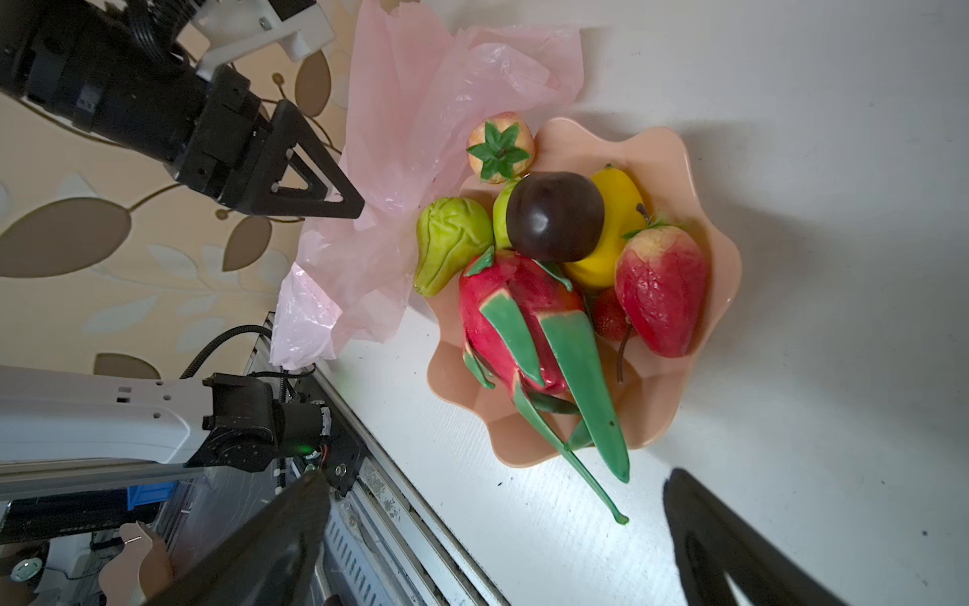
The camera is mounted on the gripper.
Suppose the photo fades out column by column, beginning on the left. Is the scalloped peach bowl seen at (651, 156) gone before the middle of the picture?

no

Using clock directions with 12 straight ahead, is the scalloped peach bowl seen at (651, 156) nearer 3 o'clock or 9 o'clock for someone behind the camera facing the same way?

3 o'clock

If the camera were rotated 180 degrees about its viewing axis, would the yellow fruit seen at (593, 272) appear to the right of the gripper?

no

